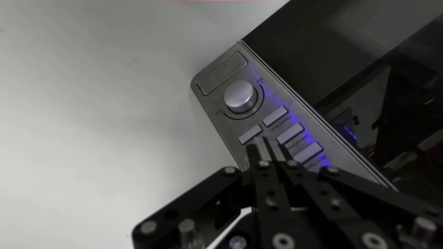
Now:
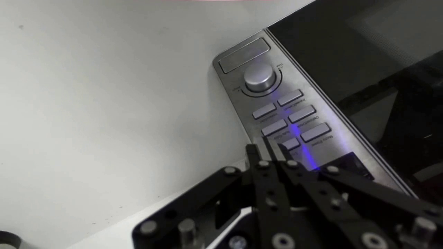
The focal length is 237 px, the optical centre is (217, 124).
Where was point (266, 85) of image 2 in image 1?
[249, 104]
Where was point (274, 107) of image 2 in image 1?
[260, 129]
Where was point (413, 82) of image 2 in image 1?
[403, 83]
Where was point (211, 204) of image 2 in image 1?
on the gripper
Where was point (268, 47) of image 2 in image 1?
[246, 61]
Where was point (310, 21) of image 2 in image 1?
[285, 26]
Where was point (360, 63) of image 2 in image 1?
[344, 67]
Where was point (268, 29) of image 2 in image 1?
[243, 40]
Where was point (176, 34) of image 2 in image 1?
[146, 63]
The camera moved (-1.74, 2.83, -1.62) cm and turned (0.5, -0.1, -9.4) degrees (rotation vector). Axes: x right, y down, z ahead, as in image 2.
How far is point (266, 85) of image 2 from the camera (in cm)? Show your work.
In image 1: (249, 104)
Lens distortion: small
Without the rotation = (249, 104) rotated by (-0.5, 0.1, 9.4) degrees = (252, 112)
Shift in y = 112 - 85 = 27 px
Pixels from centre = 112 - 124 = -12 px
Depth = (focal length · move down - pixels from centre · move ahead) / shift = (237 · 2.83 - (-12) · (-1.62)) / 27 = (670.71 - 19.44) / 27 = 651.27 / 27 = 24.1 cm
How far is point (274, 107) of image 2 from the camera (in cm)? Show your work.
In image 1: (260, 129)
Lens distortion: small
Without the rotation = (260, 129) rotated by (-0.5, 0.1, 9.4) degrees = (259, 138)
Shift in y = 138 - 107 = 31 px
Pixels from centre = 138 - 124 = 14 px
Depth = (focal length · move down - pixels from centre · move ahead) / shift = (237 · 2.83 - 14 · (-1.62)) / 31 = (670.71 - (-22.68)) / 31 = 693.39 / 31 = 22.4 cm
